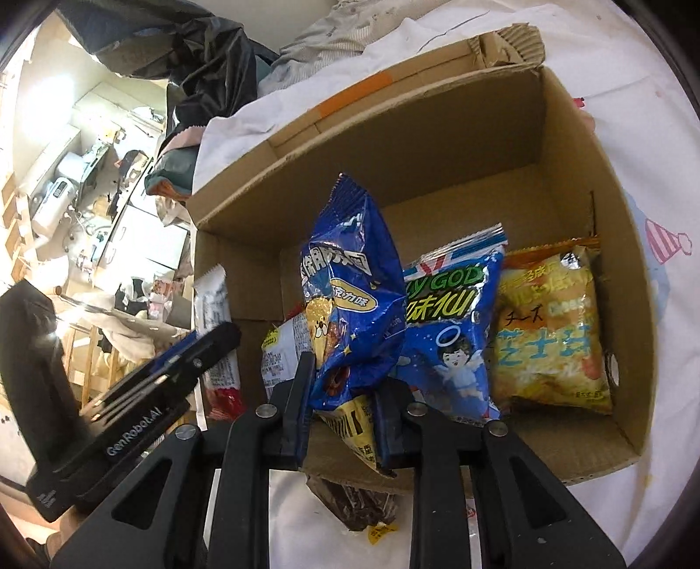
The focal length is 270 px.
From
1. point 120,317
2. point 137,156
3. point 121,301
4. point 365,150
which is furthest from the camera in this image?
point 137,156

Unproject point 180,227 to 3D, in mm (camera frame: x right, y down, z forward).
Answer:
(-1645, -669, 2407)

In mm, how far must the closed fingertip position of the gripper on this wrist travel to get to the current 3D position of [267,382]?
109

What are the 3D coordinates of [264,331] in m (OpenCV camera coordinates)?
(-0.073, 0.039, 0.257)

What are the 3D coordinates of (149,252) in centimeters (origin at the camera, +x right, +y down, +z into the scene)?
(-179.0, -37.1, 207.2)

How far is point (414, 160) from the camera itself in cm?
15.6

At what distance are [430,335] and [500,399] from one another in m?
0.057

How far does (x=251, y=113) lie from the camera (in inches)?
18.24

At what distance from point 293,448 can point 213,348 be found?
3.76 inches

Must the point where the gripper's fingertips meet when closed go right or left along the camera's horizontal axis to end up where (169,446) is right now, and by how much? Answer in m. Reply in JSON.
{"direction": "left", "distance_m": 0.048}

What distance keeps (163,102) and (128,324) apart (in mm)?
2835

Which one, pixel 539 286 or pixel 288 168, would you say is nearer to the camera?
pixel 539 286

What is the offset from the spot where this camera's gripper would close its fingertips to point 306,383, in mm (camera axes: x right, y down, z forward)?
(-13, -4, -39)

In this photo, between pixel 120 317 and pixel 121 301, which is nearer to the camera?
pixel 120 317

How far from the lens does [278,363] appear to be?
20.6 centimetres

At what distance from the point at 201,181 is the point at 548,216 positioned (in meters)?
0.526

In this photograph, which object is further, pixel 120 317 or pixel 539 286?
pixel 120 317

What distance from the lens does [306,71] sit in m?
0.583

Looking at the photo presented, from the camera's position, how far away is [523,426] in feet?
0.366

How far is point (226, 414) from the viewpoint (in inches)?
5.96

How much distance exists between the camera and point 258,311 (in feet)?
0.836

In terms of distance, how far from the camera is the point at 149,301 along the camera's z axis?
1814 millimetres

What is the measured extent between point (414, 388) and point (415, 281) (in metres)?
0.062

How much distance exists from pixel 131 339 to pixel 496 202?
1.573 m

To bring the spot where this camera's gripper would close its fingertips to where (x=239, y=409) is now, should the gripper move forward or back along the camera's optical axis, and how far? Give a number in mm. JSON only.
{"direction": "forward", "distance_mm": 24}

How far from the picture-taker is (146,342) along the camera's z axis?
118.7cm

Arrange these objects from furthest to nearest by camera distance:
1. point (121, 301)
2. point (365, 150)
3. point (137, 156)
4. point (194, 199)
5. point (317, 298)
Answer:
point (137, 156) → point (121, 301) → point (194, 199) → point (365, 150) → point (317, 298)
